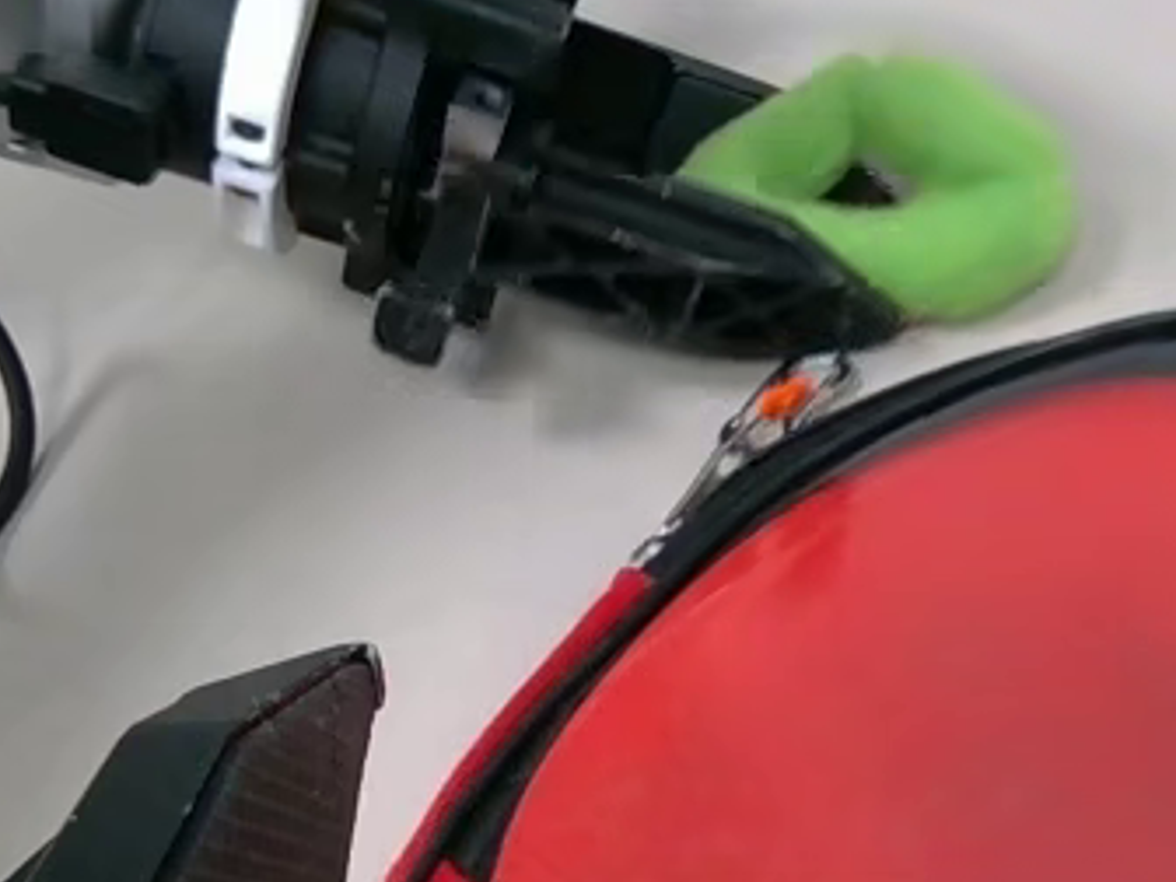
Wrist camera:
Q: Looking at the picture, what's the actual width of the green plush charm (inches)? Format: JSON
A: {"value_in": 2.5}
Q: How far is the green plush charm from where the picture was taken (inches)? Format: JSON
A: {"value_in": 10.1}
